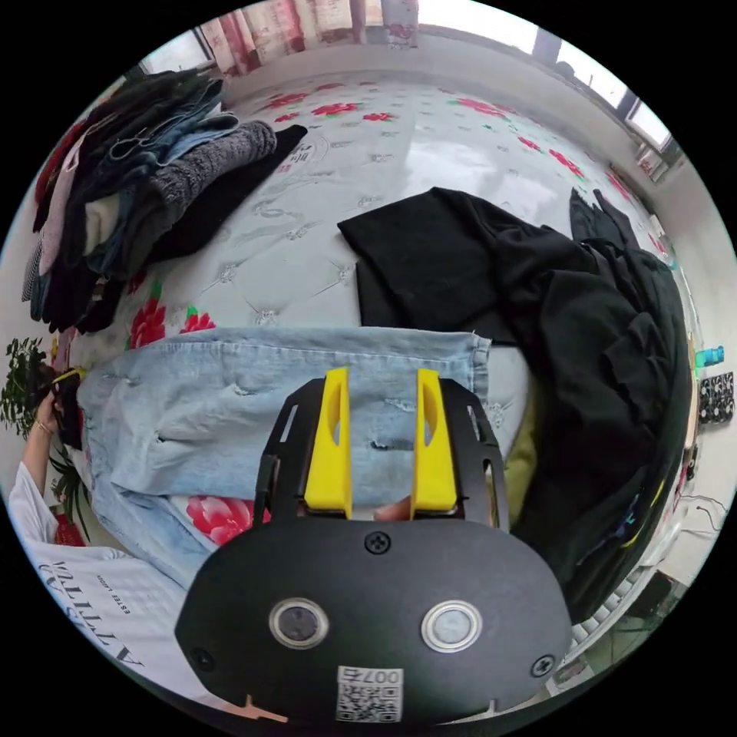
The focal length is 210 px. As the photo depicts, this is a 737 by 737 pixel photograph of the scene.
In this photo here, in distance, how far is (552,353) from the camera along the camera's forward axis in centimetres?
18.1

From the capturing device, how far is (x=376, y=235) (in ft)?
0.778

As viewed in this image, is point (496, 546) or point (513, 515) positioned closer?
point (496, 546)

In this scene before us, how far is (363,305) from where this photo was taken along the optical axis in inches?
9.26

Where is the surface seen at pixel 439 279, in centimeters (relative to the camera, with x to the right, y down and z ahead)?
(7.8, -11.2, 22.6)

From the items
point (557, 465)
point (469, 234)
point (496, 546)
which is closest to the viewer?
point (496, 546)

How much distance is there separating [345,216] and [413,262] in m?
0.128

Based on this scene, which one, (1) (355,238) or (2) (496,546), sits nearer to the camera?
(2) (496,546)

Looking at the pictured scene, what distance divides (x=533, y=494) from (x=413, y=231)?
0.340m

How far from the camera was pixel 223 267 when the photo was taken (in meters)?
0.271

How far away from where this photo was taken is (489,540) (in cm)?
4.2

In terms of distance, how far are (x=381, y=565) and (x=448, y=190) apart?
15.30 inches

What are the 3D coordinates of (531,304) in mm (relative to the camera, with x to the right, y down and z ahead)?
(192, -88, 208)

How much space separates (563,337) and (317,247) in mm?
323

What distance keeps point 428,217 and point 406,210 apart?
32mm

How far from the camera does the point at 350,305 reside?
24.3 cm

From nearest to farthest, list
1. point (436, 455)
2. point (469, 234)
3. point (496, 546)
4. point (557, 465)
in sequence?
point (496, 546)
point (436, 455)
point (557, 465)
point (469, 234)

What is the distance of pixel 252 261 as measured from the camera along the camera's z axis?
0.871 ft

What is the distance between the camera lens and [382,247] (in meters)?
0.234

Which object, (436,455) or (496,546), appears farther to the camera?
(436,455)

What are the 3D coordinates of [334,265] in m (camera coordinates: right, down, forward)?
(-0.047, -0.143, 0.250)

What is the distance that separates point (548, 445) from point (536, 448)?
1.5cm

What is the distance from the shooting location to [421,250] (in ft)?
0.760
